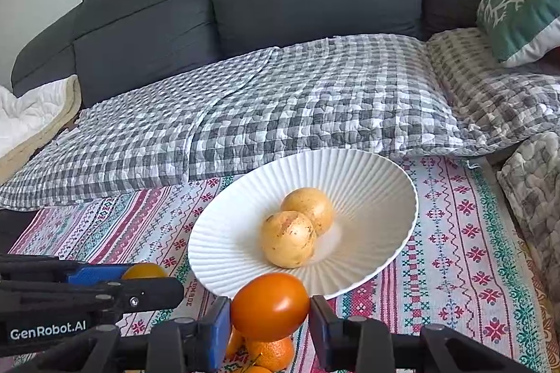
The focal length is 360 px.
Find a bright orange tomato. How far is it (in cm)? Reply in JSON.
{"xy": [270, 306], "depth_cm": 13.3}
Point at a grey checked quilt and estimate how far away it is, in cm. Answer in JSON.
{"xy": [393, 96], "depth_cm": 42.3}
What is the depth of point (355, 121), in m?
0.405
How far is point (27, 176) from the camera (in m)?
0.740
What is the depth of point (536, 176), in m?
0.258
